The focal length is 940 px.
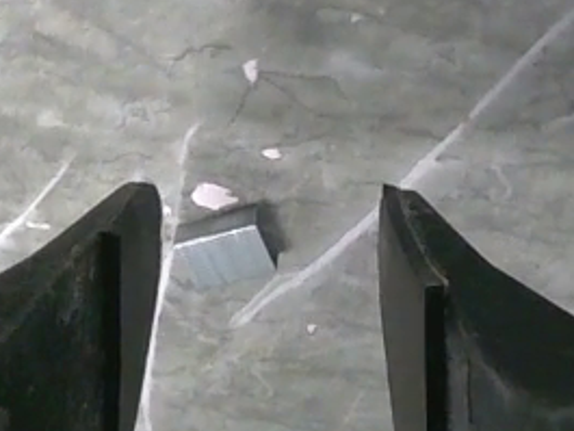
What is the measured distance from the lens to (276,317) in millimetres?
201

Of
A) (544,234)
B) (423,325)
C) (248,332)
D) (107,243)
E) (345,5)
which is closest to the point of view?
(423,325)

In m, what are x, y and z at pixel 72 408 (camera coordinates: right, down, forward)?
(-0.022, 0.019, 0.098)

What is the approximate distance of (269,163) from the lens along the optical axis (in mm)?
178

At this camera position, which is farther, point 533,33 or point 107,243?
point 533,33

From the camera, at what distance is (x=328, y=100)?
0.169 metres

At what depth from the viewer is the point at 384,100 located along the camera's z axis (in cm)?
16.8

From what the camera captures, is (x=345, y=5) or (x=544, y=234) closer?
(x=345, y=5)

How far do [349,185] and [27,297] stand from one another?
9.0 centimetres

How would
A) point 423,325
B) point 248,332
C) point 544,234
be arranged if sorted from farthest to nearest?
1. point 248,332
2. point 544,234
3. point 423,325

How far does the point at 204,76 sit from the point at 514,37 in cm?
5.5

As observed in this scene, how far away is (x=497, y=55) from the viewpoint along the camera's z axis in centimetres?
16.1

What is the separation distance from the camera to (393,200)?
13.7 centimetres

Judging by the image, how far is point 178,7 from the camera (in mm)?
160

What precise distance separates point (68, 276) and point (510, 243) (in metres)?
0.105

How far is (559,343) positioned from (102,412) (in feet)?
0.178

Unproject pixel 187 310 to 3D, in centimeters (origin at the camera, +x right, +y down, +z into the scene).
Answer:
(-2.1, 1.9, 20.1)

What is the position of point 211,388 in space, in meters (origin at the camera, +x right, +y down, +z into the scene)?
(-0.017, 0.038, 0.215)

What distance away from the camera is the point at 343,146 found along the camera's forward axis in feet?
0.573

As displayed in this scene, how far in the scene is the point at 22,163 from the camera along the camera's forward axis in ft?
0.595

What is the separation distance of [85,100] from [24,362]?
0.095m

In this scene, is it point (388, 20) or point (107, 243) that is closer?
point (107, 243)

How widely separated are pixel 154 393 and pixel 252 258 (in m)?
0.046
